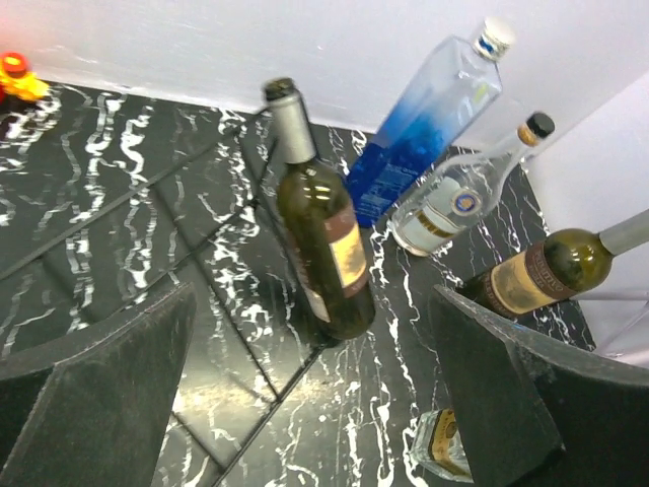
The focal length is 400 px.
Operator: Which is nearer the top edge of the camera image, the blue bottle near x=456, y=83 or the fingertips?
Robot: the blue bottle near x=456, y=83
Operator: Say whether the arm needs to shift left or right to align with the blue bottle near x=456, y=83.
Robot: right
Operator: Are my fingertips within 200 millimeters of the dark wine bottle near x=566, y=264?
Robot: nope
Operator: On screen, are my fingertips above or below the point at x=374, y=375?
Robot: above
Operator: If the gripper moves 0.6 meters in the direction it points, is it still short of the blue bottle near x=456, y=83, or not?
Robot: nope
